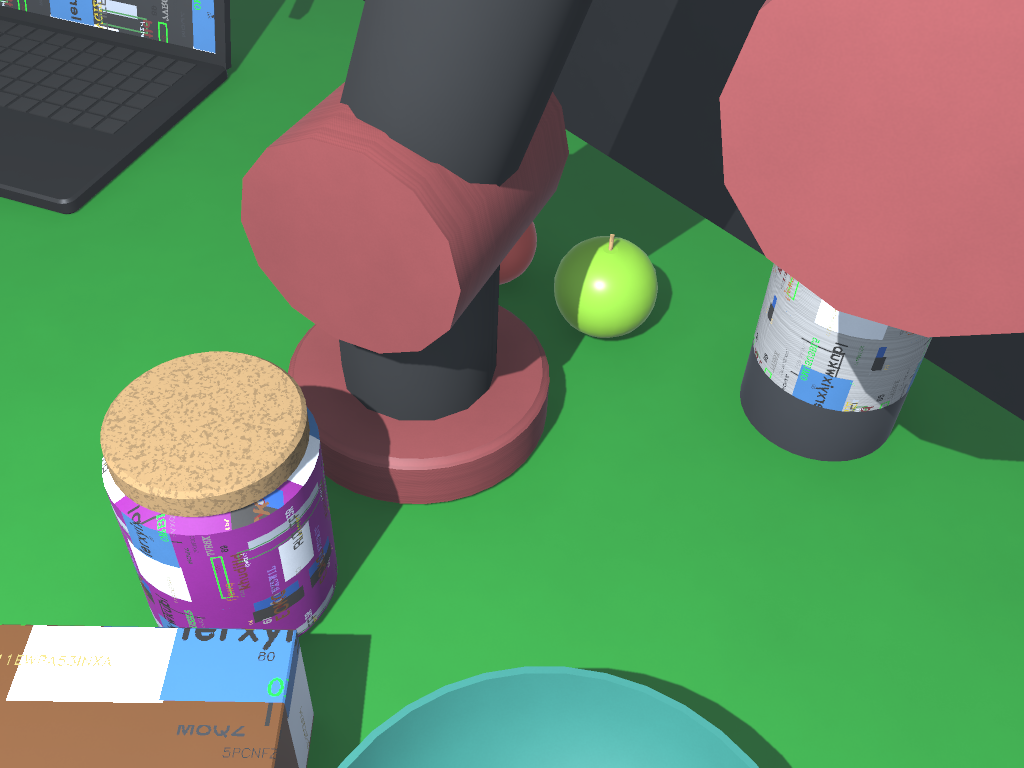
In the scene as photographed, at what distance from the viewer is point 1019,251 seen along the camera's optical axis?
252 mm

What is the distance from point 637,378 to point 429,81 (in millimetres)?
271

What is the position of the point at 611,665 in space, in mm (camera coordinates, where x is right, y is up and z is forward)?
(46, -130, 484)

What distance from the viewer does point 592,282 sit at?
60.4 centimetres

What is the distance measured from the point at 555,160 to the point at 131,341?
0.291 meters

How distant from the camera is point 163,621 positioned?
468 millimetres

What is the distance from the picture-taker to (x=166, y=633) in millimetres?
406

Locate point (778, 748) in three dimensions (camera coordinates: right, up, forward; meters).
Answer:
(0.117, -0.160, 0.458)

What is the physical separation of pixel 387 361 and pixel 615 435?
145mm

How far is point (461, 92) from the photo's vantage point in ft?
1.298

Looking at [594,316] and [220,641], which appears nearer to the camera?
[220,641]

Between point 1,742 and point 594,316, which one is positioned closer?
point 1,742

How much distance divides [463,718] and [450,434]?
161 mm

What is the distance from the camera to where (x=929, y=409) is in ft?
2.000

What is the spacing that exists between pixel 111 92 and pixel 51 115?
0.163 ft

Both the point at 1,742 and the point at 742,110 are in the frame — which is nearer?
the point at 742,110

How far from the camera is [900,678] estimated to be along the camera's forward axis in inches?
19.09

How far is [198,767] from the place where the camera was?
369mm

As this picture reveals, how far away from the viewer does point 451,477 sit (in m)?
0.531

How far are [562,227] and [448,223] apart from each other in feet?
1.017

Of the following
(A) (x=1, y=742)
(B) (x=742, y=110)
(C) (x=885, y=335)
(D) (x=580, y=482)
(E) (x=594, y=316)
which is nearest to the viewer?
(B) (x=742, y=110)

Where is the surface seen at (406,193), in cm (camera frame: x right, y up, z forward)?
(-4.1, 7.5, 41.2)

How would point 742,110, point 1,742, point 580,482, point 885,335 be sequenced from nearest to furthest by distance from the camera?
point 742,110 < point 1,742 < point 885,335 < point 580,482
